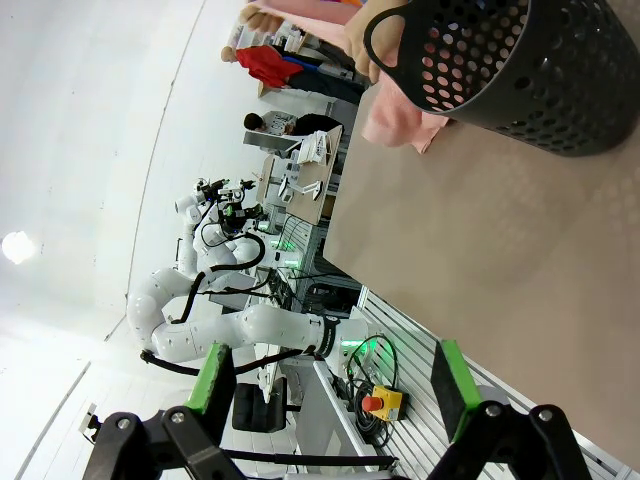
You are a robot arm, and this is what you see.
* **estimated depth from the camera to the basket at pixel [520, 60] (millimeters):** 215
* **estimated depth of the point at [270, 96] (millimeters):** 4216
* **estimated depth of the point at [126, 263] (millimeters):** 4003
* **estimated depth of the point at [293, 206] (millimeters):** 2709
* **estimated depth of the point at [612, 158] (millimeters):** 297
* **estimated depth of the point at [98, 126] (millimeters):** 3596
